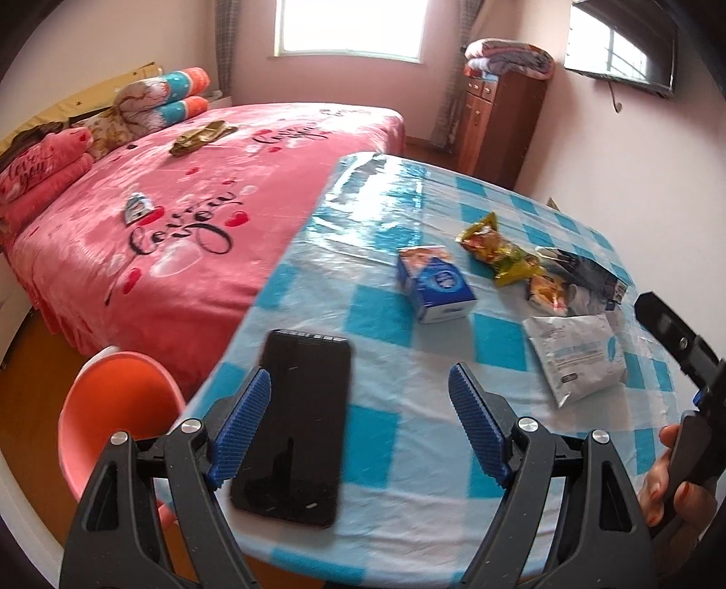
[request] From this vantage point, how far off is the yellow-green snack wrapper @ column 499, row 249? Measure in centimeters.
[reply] 28.0 cm or so.
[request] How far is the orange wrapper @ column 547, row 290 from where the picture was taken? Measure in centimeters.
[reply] The depth is 26.7 cm.
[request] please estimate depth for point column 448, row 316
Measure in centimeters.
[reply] Roughly 23.3 cm.
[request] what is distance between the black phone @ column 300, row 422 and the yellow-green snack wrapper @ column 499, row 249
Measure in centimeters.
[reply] Roughly 26.4 cm in a straight line.
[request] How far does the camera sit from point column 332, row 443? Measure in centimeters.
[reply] About 15.6 cm.
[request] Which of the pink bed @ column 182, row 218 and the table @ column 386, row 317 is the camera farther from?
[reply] The pink bed is further.
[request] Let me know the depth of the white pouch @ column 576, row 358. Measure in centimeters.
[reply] Around 19.8 cm.
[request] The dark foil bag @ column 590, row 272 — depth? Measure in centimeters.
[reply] Roughly 25.4 cm.
